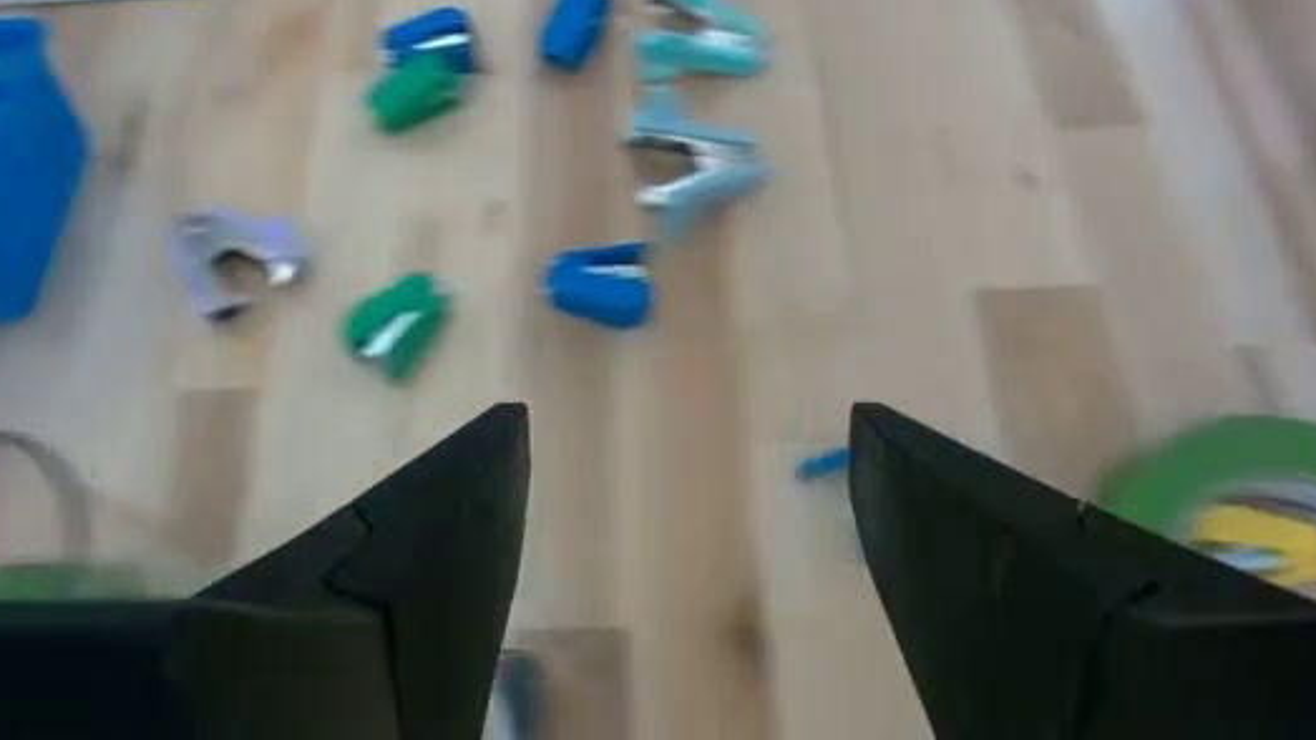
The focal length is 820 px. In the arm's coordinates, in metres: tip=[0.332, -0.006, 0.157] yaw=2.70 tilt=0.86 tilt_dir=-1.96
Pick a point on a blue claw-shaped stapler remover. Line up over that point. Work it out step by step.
Blue claw-shaped stapler remover: at (728, 172)
Where the gripper would land: (683, 617)
Offset right in the image ≈ 0.023 m
Offset up in the image ≈ 0.158 m
Image right, in the arm's axes = (cos(yaw), sin(yaw)) = (cos(2.70), sin(2.70)) = (-0.904, 0.427)
Image up, in the arm's axes = (-sin(yaw), cos(yaw)) = (-0.427, -0.904)
Move = offset right · image right + offset up · image up = 0.023 · (-0.904, 0.427) + 0.158 · (-0.427, -0.904) = (-0.088, -0.133) m
New position = tip + move = (0.332, -0.006) + (-0.088, -0.133) = (0.244, -0.139) m
Length of the move = √((-0.088)² + (-0.133)²) = 0.159 m
Lined up to begin with (within 0.02 m)? 0.159 ≥ 0.02, so no
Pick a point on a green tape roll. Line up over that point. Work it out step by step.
Green tape roll: at (1231, 451)
Where the gripper would land: (683, 617)
Offset right in the image ≈ 0.173 m
Offset up in the image ≈ 0.044 m
Image right, in the arm's axes = (cos(yaw), sin(yaw)) = (cos(2.70), sin(2.70)) = (-0.904, 0.427)
Image up, in the arm's axes = (-sin(yaw), cos(yaw)) = (-0.427, -0.904)
Move = offset right · image right + offset up · image up = 0.173 · (-0.904, 0.427) + 0.044 · (-0.427, -0.904) = (-0.175, 0.034) m
New position = tip + move = (0.332, -0.006) + (-0.175, 0.034) = (0.157, 0.028) m
Length of the move = √((-0.175)² + 0.034²) = 0.178 m
Lined up to begin with (within 0.02 m)? 0.178 ≥ 0.02, so no
